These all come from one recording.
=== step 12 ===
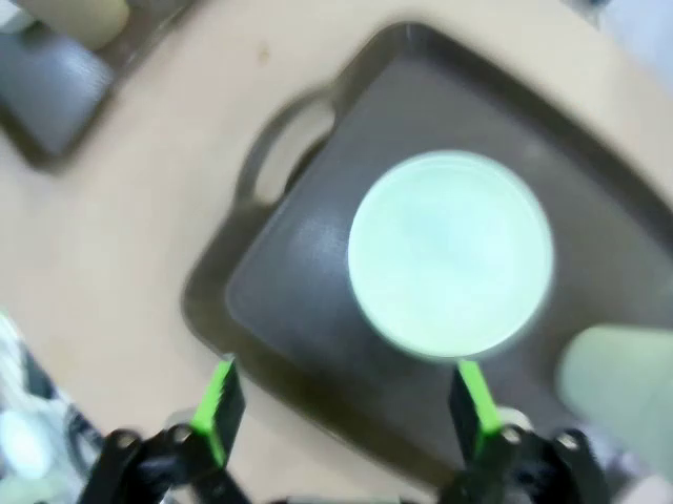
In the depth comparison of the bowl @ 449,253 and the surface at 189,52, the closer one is the bowl @ 449,253.
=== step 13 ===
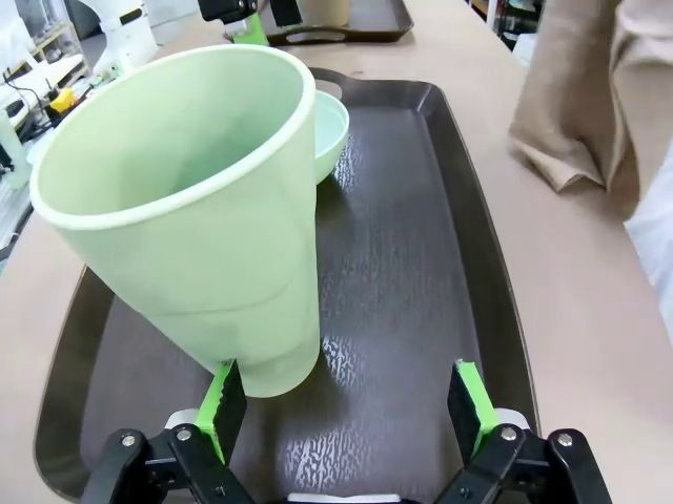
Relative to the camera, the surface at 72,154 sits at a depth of 100 millimetres.
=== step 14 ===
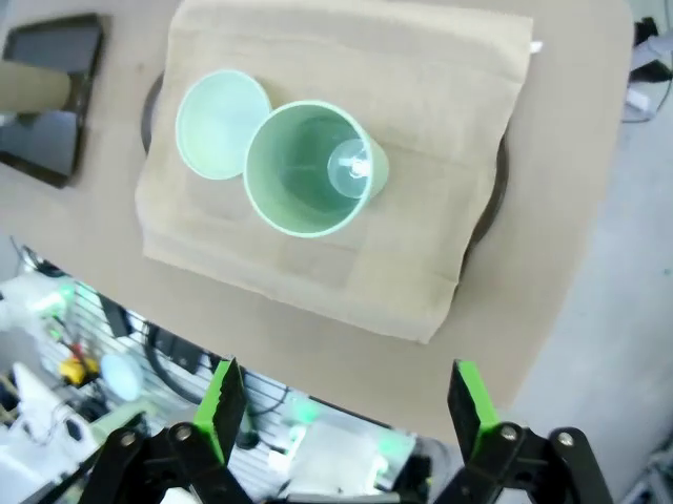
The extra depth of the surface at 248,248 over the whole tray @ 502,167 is 98 millimetres.
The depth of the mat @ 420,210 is 374 millimetres.
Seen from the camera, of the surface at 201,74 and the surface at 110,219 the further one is the surface at 110,219.
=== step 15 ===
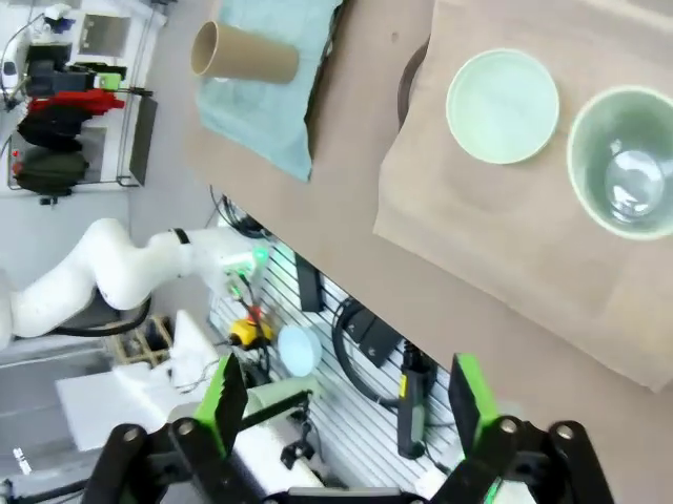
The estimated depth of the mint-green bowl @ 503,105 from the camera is 325 millimetres.
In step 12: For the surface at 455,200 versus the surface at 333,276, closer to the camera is the surface at 455,200.
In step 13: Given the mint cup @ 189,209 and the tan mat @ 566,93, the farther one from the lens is the tan mat.
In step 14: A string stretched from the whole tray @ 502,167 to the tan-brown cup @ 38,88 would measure 627 millimetres.
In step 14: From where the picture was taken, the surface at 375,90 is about 357 millimetres away.
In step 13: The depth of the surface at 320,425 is 193 millimetres.
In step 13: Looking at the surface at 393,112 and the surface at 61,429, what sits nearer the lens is the surface at 61,429.
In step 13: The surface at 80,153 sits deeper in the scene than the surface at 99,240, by 33 millimetres.
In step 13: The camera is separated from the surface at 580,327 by 219 millimetres.
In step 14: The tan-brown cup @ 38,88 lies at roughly 394 millimetres from the camera.
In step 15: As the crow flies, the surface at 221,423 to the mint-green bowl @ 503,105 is 355 millimetres.
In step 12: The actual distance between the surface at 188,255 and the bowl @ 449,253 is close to 185 millimetres.
